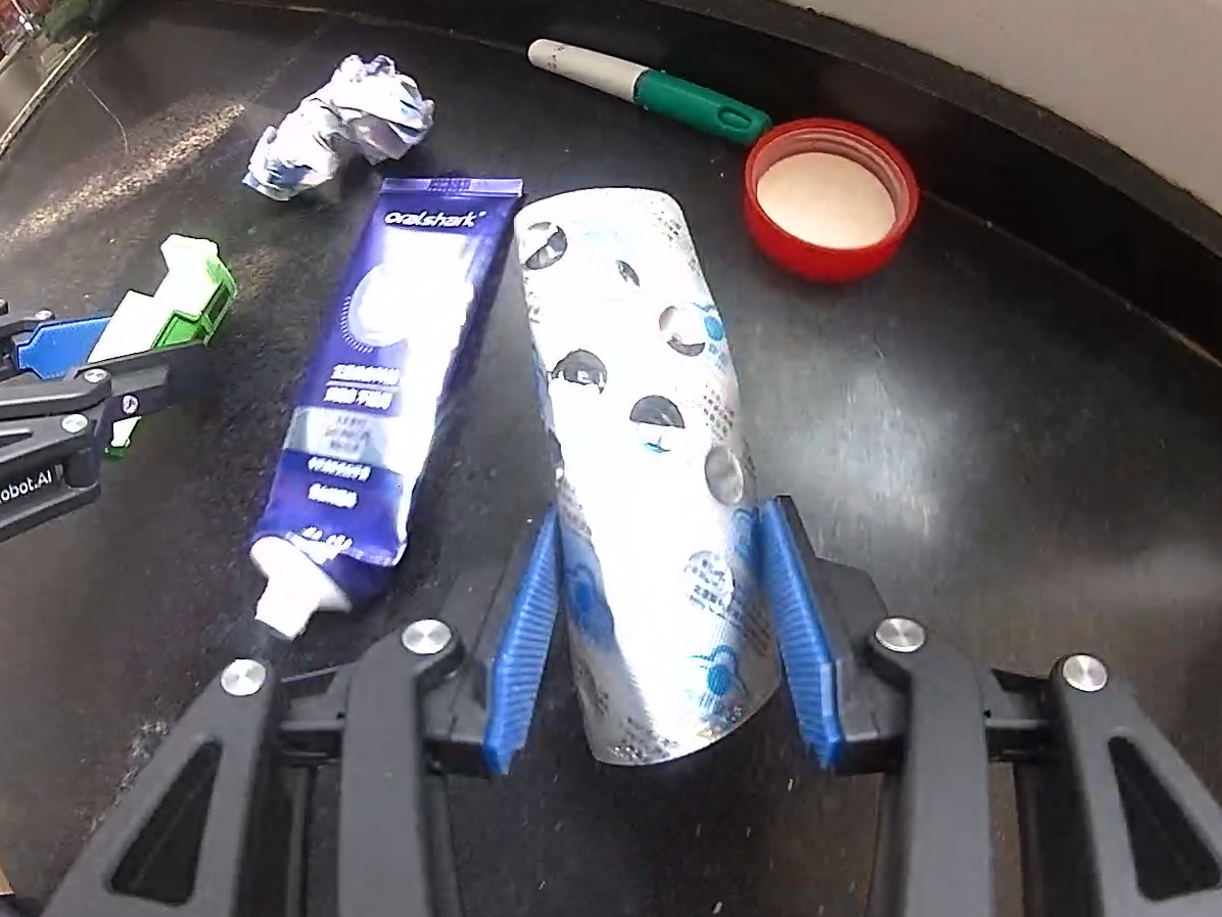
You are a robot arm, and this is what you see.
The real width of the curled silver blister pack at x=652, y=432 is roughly 3.7 cm.
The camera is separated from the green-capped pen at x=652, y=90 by 19.6 cm.
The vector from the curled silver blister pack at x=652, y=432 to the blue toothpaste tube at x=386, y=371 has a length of 9.1 cm.
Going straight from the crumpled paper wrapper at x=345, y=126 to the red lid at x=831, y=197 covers 16.2 cm.
